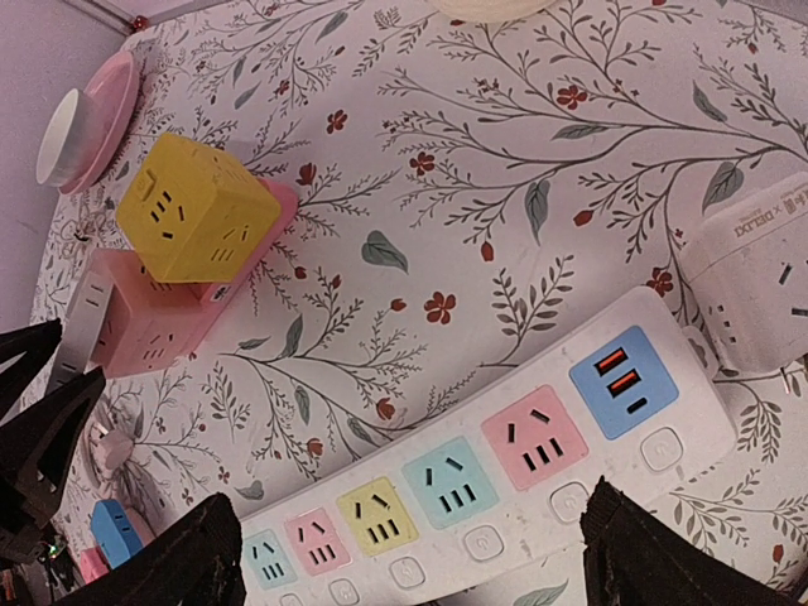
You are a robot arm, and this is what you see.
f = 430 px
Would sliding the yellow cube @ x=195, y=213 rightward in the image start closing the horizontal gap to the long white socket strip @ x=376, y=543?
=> Yes.
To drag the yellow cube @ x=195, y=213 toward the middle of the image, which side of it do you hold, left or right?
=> Right.
